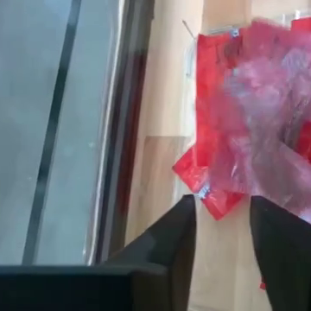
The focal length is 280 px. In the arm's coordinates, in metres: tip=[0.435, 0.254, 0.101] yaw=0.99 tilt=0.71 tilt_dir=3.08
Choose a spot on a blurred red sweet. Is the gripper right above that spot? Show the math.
Blurred red sweet: at (274, 130)
Going straight down, the gripper lands at: (267, 217)
Offset right in the image: about 0.012 m
Offset up in the image: about 0.053 m
Image right, in the arm's axes = (cos(yaw), sin(yaw)) = (cos(0.99), sin(0.99)) = (0.549, 0.836)
Image up, in the arm's axes = (-sin(yaw), cos(yaw)) = (-0.836, 0.549)
Move = offset right * image right + offset up * image up = 0.012 * (0.549, 0.836) + 0.053 * (-0.836, 0.549) = (-0.038, 0.039) m
Goal = tip + move = (0.435, 0.254) + (-0.038, 0.039) = (0.397, 0.293) m
Distance to move = sqrt((-0.038)^2 + 0.039^2) = 0.054 m
Lined up (within 0.02 m)? 0.054 >= 0.02, so no
